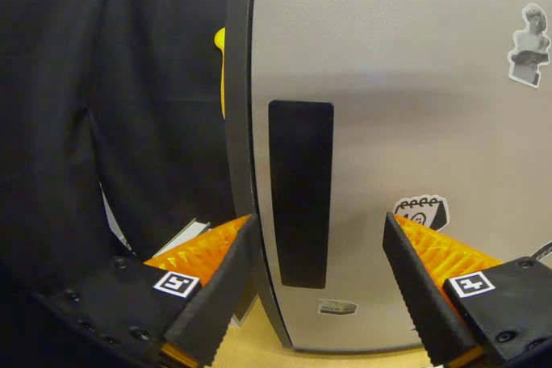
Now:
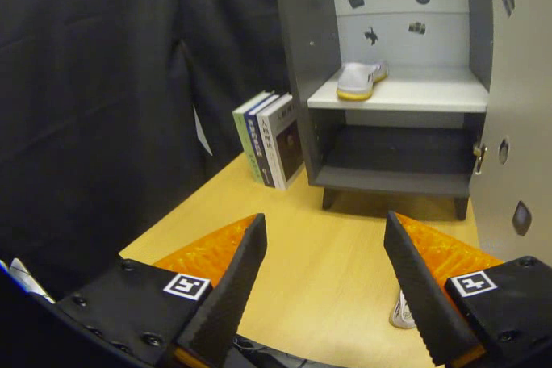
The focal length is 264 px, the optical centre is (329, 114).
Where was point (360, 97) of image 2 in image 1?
hidden
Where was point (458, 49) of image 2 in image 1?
hidden
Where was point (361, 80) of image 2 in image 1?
hidden
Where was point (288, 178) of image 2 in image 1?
hidden
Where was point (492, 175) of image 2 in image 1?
hidden
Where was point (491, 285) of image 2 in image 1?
on the gripper
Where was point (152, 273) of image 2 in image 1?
on the gripper
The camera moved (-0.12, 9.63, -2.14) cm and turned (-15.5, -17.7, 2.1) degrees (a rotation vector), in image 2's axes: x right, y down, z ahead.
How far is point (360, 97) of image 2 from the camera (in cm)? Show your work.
Match in image 1: hidden, so can't triangulate
Estimated depth ≈ 47.7 cm
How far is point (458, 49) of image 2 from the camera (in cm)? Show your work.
Match in image 1: hidden, so can't triangulate
Estimated depth ≈ 60.8 cm
